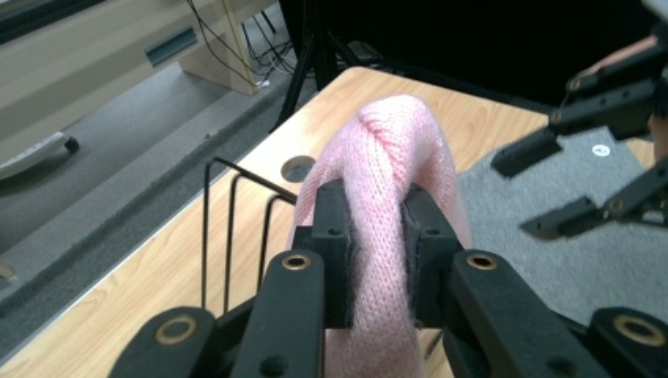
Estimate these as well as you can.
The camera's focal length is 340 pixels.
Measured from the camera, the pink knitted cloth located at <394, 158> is 95 mm away.
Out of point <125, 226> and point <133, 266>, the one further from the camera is point <125, 226>.
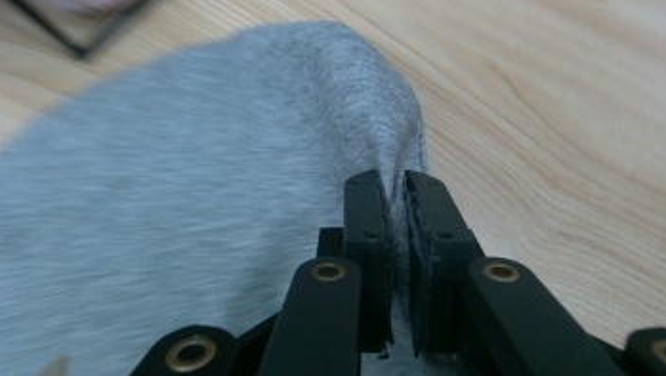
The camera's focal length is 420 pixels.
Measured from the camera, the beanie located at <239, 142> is 152 mm away.
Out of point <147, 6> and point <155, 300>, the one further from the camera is point <147, 6>.
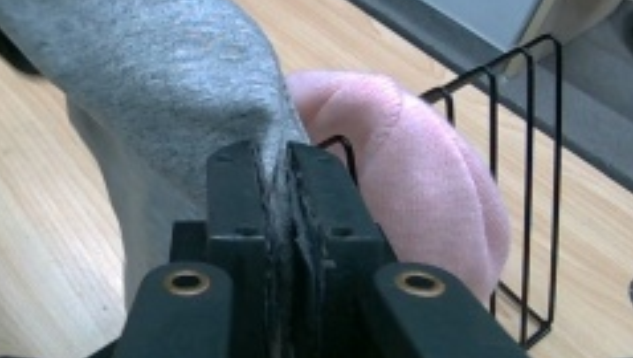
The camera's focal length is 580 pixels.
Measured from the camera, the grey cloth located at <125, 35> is 109 mm away.
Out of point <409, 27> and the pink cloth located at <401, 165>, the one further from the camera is point <409, 27>.
